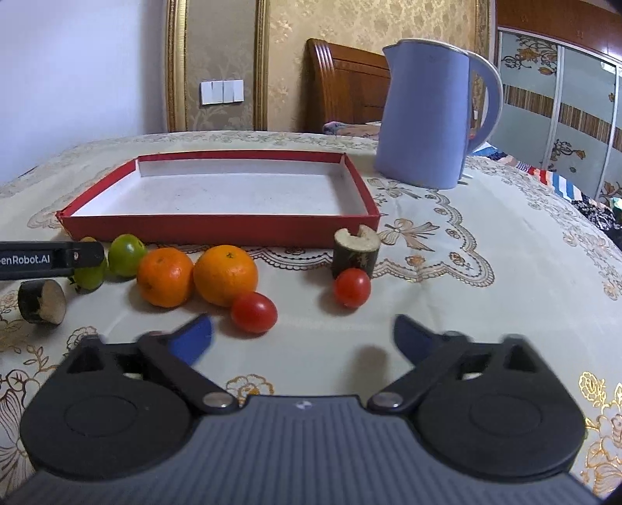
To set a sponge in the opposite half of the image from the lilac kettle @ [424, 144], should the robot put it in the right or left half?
left

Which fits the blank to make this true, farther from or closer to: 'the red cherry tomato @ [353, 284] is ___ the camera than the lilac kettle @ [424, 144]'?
closer to

